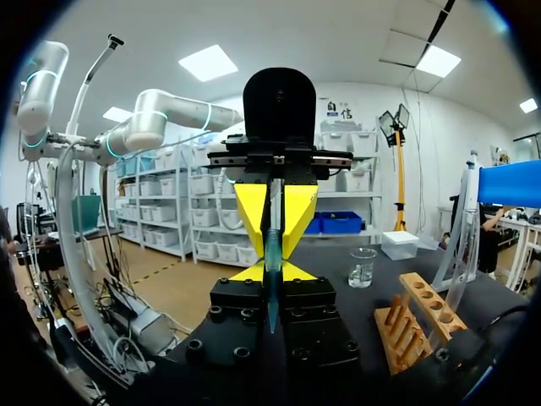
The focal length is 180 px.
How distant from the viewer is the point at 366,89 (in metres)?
2.07

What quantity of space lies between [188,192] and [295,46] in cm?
227.6

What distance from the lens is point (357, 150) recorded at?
171.2 centimetres

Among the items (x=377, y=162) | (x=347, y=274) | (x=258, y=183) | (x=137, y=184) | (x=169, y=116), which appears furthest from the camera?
(x=137, y=184)

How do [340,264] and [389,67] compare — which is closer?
[340,264]

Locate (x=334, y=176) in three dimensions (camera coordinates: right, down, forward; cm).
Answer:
(62.3, -21.8, 176.5)

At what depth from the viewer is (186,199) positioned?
258.3 centimetres

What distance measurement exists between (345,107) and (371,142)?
85.7 centimetres

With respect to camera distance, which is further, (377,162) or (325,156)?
(377,162)

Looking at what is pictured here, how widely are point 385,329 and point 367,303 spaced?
0.10 meters

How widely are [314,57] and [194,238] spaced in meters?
2.88

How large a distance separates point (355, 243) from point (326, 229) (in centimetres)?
64.3

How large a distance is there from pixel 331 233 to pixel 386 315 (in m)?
1.58

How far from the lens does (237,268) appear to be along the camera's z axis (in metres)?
2.12

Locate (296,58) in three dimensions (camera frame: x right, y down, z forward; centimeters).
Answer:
(28.3, -175.8, 175.3)

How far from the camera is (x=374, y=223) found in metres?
1.99

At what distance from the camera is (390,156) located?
2007 millimetres

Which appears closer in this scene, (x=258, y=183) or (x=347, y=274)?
(x=258, y=183)

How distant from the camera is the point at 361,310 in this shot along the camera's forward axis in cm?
25.7

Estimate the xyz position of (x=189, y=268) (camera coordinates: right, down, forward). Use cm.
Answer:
(-110.2, 93.1, 202.1)

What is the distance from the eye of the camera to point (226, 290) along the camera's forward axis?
0.08 meters

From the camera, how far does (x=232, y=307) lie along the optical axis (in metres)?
0.08

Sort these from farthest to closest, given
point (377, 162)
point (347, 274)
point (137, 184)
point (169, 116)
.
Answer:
1. point (137, 184)
2. point (377, 162)
3. point (169, 116)
4. point (347, 274)
